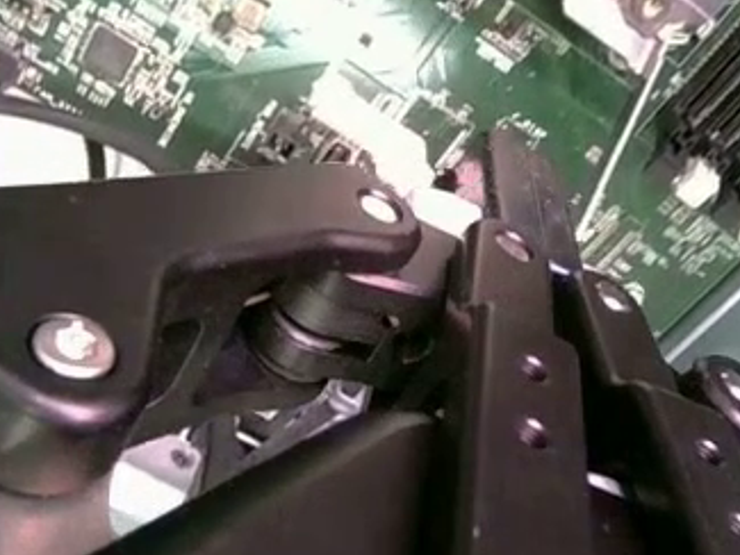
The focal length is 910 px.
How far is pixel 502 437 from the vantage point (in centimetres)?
8.4

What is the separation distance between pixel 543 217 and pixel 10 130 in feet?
0.545

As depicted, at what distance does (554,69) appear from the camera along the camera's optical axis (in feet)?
0.693

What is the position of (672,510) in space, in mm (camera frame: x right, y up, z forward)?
(30, -23, 88)

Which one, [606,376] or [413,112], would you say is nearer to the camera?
[606,376]

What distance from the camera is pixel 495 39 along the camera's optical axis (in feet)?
0.687

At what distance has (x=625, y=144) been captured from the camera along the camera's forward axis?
0.220 meters

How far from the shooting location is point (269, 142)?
23.1 cm

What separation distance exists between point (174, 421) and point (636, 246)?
0.163 metres

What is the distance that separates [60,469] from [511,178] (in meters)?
0.100

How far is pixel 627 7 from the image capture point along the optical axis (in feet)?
0.639

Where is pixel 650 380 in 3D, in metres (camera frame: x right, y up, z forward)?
(0.036, -0.013, 0.114)

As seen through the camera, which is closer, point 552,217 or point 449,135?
point 552,217

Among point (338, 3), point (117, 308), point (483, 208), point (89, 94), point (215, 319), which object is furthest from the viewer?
point (89, 94)

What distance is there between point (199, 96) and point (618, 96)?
103 mm

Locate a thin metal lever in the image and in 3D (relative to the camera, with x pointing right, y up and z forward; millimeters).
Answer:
(636,110), at (63, 40, 208)

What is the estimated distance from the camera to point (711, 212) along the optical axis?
0.208 meters

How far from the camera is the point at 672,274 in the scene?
239mm
